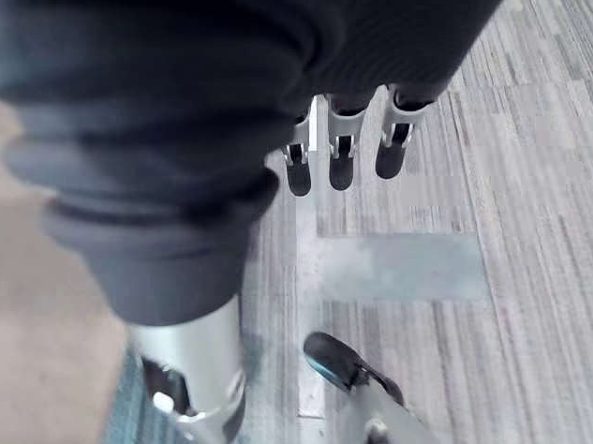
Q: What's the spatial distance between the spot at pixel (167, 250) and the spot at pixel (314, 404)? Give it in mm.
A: 571 mm
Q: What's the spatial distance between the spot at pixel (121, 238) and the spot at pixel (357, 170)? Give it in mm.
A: 671 mm
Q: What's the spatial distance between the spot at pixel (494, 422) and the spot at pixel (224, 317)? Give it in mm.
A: 604 mm
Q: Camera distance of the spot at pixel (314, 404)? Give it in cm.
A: 54.3 cm
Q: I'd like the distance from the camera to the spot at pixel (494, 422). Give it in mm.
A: 514 mm
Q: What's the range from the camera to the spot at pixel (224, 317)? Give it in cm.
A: 15.3 cm
